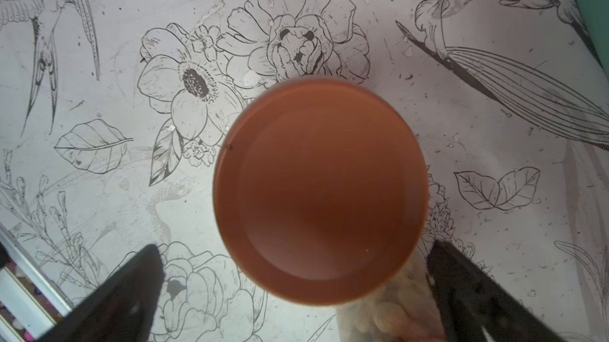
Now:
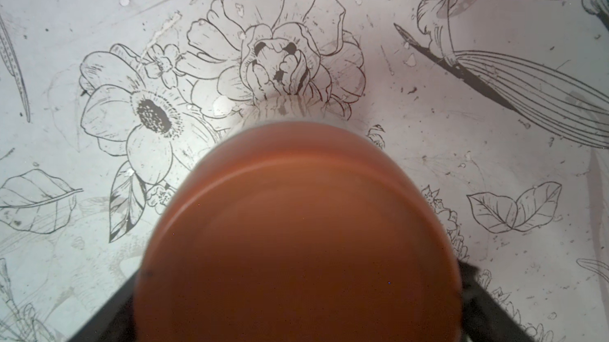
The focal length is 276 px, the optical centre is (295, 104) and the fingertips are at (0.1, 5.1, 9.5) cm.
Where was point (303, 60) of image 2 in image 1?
[319, 46]
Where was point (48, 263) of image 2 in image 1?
[98, 199]
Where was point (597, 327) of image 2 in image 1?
[574, 309]
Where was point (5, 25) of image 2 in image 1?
[89, 3]
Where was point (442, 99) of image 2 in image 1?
[434, 87]
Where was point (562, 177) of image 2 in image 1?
[541, 164]
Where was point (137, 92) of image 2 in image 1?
[184, 62]
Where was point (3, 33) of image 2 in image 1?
[87, 9]
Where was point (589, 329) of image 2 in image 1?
[567, 310]
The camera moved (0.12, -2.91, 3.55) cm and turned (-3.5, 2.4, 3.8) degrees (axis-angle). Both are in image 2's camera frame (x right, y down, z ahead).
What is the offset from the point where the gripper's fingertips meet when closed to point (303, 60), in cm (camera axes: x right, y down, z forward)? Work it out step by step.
Same point in image 1: (319, 46)
Lens distortion: small
Without the rotation = (319, 46) rotated by (3.5, -2.4, -3.8) degrees = (303, 27)
Parallax in y = 27 - 60 = -33 px
Pixels from centre = 27 - 104 = -77 px
Depth = (focal length · move down - pixels from centre · move ahead) / parallax = (276 · (-2.91) - (-77) · 3.55) / (-33) = (-803.16 - (-273.35)) / (-33) = -529.81 / (-33) = 16.1 cm
Right of the camera ≈ 0.5 cm
Down from the camera ≈ -2.4 cm
Offset = (right, down, depth) - fingertips = (0.5, -2.4, 16.1) - (0.1, 5.1, 9.5) = (0.4, -7.5, 6.6) cm
Is that point where the fingertips would close? no
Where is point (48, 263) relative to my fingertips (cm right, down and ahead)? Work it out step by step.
Same point in image 1: (98, 199)
Lens distortion: small
Without the rotation = (98, 199) rotated by (3.5, -2.4, -3.8) degrees = (91, 196)
Parallax in y = 196 - 263 = -67 px
Pixels from centre = 196 - 104 = 92 px
Depth = (focal length · move down - pixels from centre · move ahead) / parallax = (276 · (-2.91) - 92 · 3.55) / (-67) = (-803.16 - 326.6) / (-67) = -1129.76 / (-67) = 16.9 cm
Right of the camera ≈ -15.2 cm
Down from the camera ≈ 9.1 cm
Offset = (right, down, depth) - fingertips = (-15.2, 9.1, 16.9) - (0.1, 5.1, 9.5) = (-15.3, 4.0, 7.4) cm
Is that point where the fingertips would close? no
